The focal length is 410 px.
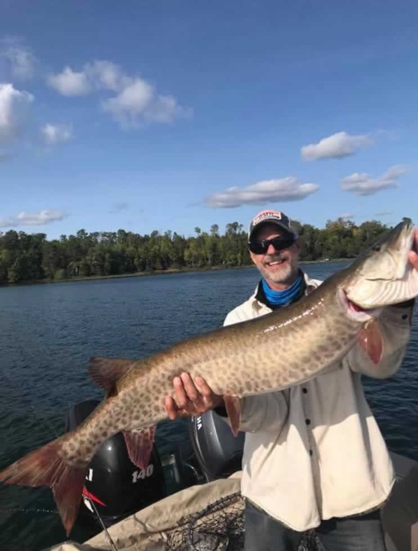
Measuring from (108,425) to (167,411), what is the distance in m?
0.44

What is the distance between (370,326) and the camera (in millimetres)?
2457

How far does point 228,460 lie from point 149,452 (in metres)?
1.86

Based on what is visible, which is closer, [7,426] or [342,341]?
[342,341]

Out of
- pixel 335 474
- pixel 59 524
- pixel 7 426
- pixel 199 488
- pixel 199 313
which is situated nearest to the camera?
pixel 335 474

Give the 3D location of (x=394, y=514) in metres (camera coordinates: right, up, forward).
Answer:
(1.62, -2.09, 3.61)

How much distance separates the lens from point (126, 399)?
2.93 m

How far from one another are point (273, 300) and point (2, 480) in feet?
7.12

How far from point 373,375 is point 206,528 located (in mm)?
2132

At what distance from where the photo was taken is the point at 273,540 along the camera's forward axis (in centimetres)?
263

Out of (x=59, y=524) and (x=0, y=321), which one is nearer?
(x=59, y=524)

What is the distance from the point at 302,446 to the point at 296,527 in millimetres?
480

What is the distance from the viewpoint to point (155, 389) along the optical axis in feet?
9.49

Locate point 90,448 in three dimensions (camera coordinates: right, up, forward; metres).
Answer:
(-0.85, -1.23, 2.95)

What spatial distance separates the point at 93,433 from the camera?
9.67 ft

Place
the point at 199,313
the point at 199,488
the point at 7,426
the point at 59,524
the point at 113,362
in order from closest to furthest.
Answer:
the point at 113,362, the point at 199,488, the point at 59,524, the point at 7,426, the point at 199,313

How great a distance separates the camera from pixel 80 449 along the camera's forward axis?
9.64 feet

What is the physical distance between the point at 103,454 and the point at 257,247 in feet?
9.57

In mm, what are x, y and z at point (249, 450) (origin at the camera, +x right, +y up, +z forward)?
(280, -1211, 2859)

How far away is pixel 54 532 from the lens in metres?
5.53

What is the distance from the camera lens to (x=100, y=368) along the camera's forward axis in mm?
3088

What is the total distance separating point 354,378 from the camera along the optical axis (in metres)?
2.71

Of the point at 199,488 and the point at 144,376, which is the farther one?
the point at 199,488
